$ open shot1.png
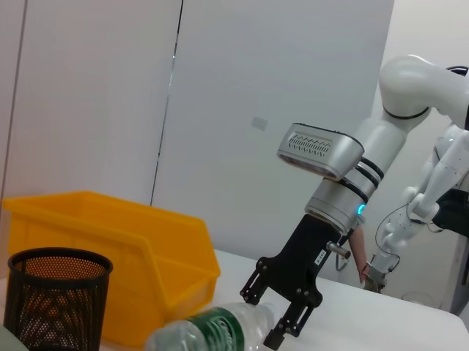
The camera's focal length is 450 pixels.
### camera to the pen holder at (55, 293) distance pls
13.6 inches

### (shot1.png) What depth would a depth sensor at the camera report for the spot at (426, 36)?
89.5 inches

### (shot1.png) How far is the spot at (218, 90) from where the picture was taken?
35.3 inches

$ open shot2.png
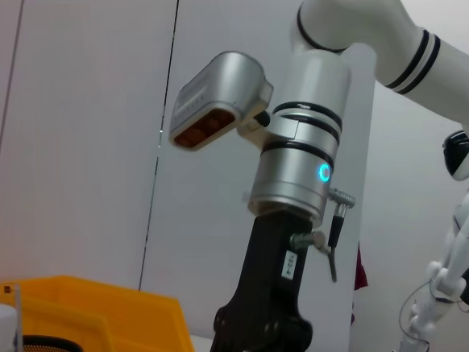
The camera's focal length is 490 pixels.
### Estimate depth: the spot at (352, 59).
35.8 inches

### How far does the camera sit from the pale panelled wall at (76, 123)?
28.5 inches

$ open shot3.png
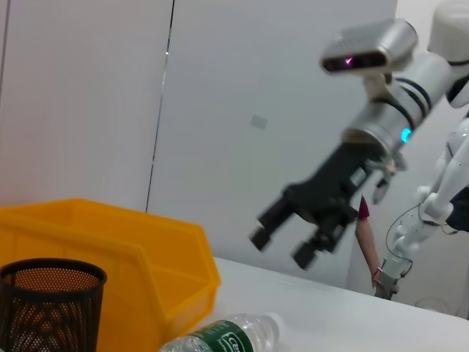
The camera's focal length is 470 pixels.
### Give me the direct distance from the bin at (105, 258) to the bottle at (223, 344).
5.5 inches

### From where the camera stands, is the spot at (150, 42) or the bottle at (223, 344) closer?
the bottle at (223, 344)

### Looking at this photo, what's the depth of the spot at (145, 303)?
17.3 inches

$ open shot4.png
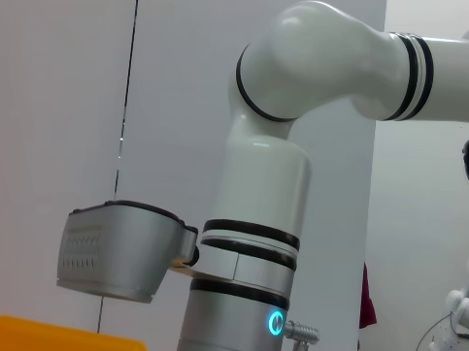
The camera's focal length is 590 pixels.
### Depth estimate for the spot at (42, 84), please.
29.6 inches

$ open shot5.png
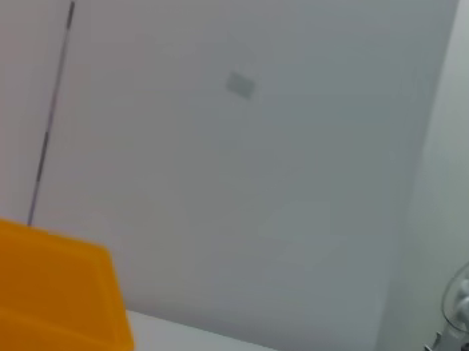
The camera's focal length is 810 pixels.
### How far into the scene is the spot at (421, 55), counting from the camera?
33.1 inches

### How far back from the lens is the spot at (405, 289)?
95.6 inches

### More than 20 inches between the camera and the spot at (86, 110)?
yes

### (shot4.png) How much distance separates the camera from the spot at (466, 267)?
92.4 inches

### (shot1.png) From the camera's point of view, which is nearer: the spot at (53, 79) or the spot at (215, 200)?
the spot at (53, 79)

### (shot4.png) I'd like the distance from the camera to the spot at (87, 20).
33.5 inches

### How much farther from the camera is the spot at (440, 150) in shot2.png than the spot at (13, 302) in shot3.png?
80.3 inches

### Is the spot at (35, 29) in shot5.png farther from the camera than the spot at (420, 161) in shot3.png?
no

